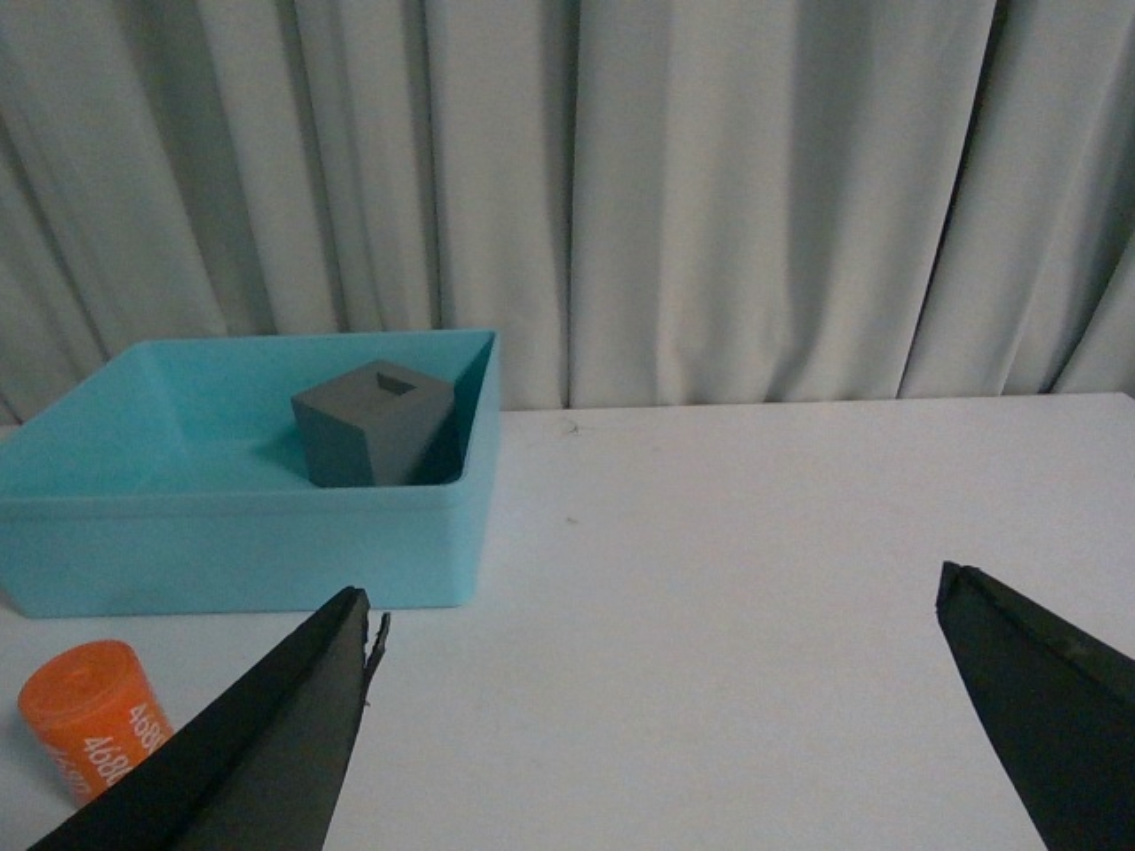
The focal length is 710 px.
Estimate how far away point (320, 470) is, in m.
0.565
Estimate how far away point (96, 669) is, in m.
0.322
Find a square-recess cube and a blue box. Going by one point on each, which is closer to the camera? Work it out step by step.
Square-recess cube: pixel (376, 424), depth ≈ 50.5 cm
Blue box: pixel (155, 447), depth ≈ 61.4 cm
Depths: 50.5 < 61.4
Answer: square-recess cube
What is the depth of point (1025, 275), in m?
0.610
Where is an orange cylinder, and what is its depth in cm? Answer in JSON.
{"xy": [89, 704], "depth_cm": 30.8}
